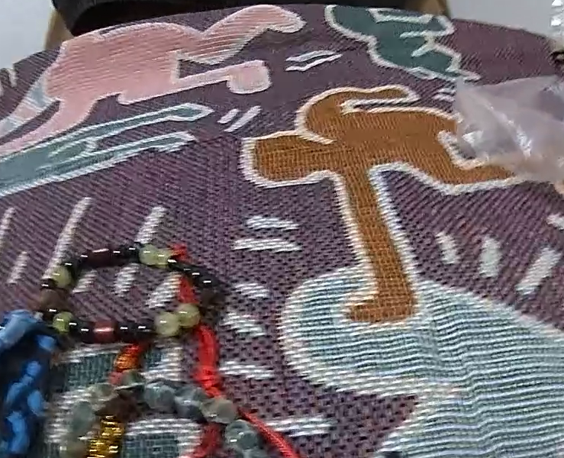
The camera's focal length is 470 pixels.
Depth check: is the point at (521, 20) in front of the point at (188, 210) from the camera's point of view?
no

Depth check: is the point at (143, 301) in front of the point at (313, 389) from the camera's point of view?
no

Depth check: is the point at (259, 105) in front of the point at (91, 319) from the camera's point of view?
no

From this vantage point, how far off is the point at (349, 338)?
0.149 m

